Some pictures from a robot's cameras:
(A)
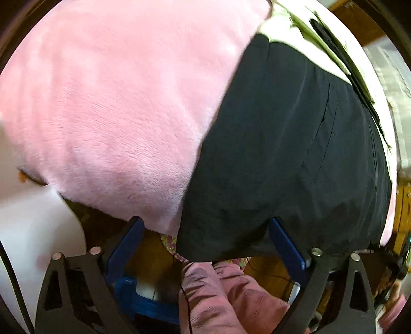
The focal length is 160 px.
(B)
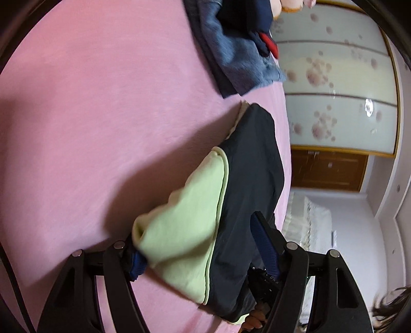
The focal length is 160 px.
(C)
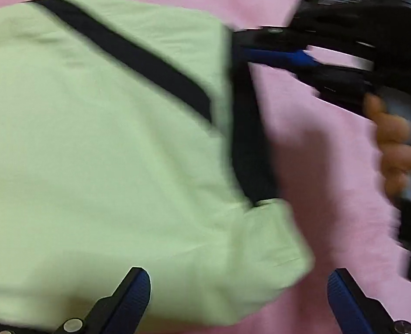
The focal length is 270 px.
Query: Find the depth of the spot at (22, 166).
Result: about 6.2 inches
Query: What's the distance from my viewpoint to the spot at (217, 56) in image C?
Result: about 9.7 inches
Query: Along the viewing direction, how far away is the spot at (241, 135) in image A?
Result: about 3.8 inches
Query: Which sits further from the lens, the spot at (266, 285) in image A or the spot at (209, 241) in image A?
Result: the spot at (266, 285) in image A
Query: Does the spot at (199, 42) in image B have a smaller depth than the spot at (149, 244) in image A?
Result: yes
